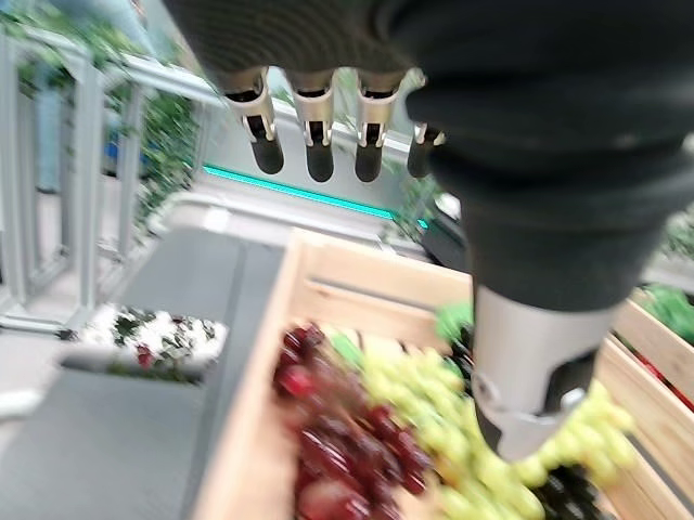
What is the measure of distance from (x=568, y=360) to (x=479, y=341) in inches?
0.70

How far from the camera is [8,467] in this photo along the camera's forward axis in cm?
21.2

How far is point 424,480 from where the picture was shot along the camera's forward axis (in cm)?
24.3

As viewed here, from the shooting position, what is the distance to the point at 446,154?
0.065 meters

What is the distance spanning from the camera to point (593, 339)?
0.221ft

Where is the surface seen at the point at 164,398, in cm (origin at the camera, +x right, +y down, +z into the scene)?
(-16.4, 10.3, 29.4)

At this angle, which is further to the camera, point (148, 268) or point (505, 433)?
point (148, 268)

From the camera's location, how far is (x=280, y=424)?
0.846 feet

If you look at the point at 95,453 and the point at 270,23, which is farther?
the point at 95,453

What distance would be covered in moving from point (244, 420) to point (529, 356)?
0.446 ft

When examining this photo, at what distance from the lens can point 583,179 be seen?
1.98 inches

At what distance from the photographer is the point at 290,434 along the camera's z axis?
0.251 metres

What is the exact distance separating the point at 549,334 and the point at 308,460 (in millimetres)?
206

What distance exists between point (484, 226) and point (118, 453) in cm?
30.0

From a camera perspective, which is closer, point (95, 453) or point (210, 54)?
point (210, 54)

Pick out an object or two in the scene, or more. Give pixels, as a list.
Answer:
- red grapes (337, 434)

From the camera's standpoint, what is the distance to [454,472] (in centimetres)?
25.3

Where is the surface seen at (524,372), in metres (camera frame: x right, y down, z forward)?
(0.037, 0.020, 0.074)
